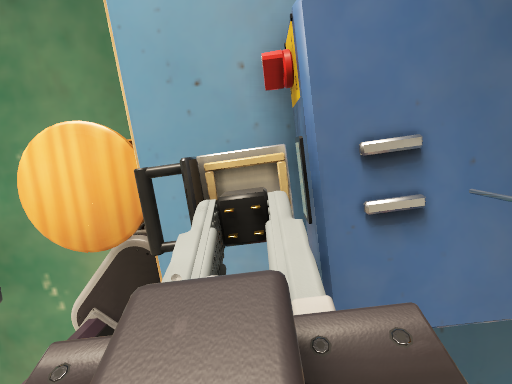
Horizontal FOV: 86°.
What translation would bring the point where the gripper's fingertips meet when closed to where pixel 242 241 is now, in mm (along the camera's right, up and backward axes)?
(-1, -13, 7)

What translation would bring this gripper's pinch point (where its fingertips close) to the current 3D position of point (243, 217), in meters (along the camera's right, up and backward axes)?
(-0.001, 0.000, 0.009)

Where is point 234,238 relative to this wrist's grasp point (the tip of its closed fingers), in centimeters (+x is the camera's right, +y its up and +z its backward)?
(-0.6, -1.1, 0.7)

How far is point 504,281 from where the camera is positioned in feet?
0.74

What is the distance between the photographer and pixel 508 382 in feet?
1.11

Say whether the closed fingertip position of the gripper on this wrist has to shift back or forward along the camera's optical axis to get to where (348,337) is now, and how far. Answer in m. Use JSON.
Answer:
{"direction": "back", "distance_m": 0.095}

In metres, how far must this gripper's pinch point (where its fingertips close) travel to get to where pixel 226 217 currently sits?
0.01

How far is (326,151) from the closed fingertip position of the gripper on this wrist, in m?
0.09

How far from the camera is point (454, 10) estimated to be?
0.645 ft

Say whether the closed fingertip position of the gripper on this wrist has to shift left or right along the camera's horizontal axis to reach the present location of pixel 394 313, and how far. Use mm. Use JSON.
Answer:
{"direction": "right", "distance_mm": 39}

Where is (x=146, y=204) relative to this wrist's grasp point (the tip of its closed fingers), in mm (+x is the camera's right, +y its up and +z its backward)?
(-71, 5, -38)

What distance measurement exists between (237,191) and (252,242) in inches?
1.25

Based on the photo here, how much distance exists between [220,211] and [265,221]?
0.081 feet

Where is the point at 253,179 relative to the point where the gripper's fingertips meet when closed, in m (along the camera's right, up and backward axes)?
(0.004, 0.023, -0.045)

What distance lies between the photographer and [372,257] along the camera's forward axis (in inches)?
8.91

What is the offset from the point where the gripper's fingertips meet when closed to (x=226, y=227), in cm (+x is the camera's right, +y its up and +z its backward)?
(-1.0, -0.5, 0.8)

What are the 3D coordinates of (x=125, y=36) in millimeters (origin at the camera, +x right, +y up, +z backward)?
(-137, 163, -290)

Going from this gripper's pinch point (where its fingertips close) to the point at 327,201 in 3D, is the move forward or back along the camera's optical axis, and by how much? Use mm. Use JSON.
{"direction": "forward", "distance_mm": 63}

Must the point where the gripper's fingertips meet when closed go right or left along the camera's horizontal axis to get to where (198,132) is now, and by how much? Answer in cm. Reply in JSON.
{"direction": "left", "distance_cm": 5.7}

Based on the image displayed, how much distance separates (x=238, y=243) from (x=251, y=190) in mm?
31
